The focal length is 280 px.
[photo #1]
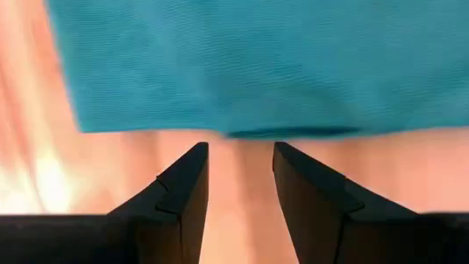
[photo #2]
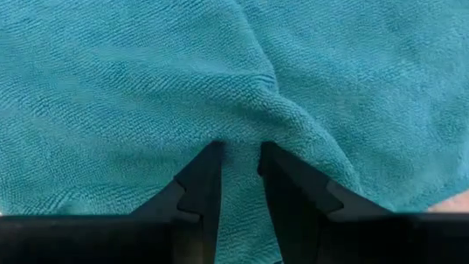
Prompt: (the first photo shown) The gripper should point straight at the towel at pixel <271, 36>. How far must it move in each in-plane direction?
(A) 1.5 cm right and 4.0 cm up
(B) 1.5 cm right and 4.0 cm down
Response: A

